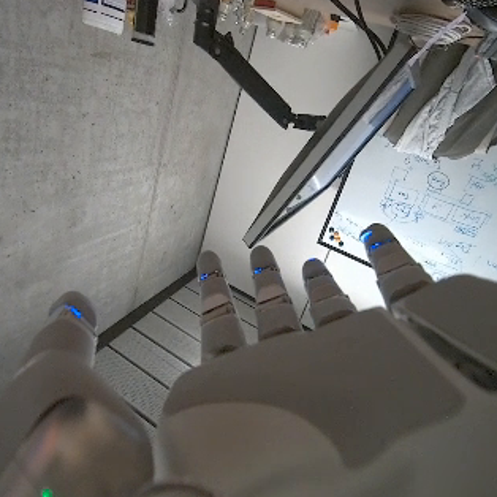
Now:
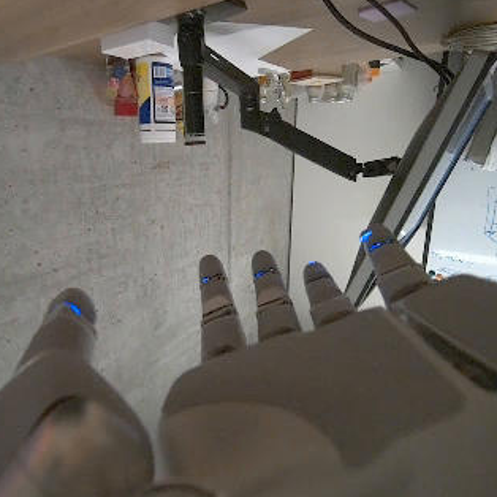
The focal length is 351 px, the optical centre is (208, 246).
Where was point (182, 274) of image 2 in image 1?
[107, 179]
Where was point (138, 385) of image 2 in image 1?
[44, 277]
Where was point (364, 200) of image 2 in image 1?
[287, 147]
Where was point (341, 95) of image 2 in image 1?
[297, 39]
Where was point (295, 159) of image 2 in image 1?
[240, 92]
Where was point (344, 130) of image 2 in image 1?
[290, 77]
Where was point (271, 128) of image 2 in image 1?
[222, 52]
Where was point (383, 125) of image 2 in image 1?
[328, 83]
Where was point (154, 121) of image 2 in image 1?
[101, 2]
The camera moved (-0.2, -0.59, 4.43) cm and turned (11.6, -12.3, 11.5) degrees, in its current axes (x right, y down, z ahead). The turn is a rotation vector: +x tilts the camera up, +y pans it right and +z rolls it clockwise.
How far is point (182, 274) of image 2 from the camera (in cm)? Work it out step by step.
Match in image 1: (107, 179)
Lens distortion: small
Corrected for the turn = (107, 179) rotated by (-11.6, 12.3, -11.5) degrees = (182, 265)
Disparity in y = 265 − 274 = -9 px, too small to triangulate
Estimated depth ≈ 155.8 cm
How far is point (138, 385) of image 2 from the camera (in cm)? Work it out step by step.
Match in image 1: (44, 277)
Lens distortion: small, but non-square pixels can throw off triangulation
Estimated depth ≈ 141.0 cm
